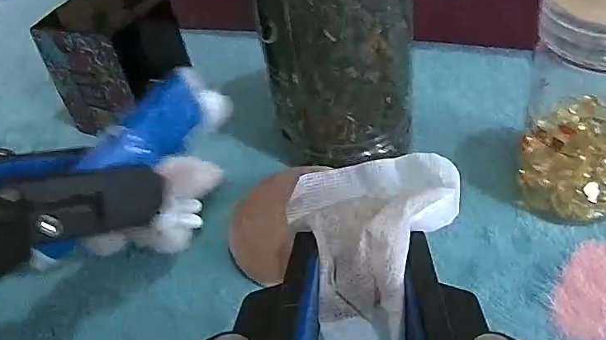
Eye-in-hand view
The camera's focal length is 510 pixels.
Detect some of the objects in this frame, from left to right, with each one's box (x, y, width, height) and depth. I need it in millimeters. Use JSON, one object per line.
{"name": "blue tube", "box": [37, 70, 166, 189], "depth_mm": 144}
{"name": "brown round disc", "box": [229, 166, 99, 120], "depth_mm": 173}

